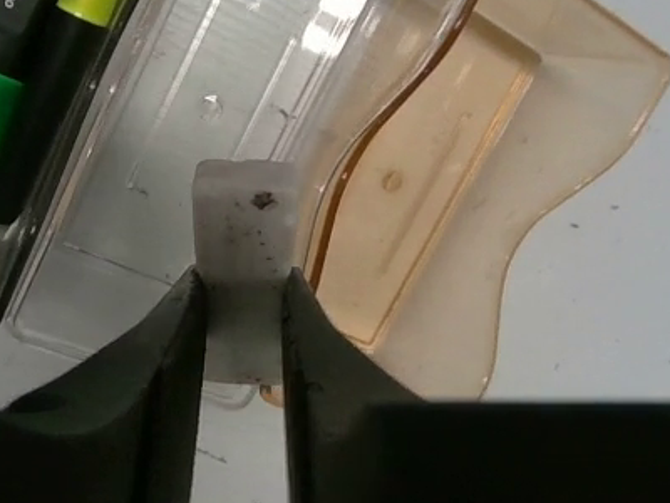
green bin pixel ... Not in frame.
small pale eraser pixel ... (243, 237)
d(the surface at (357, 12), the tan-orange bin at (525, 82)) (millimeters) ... 81
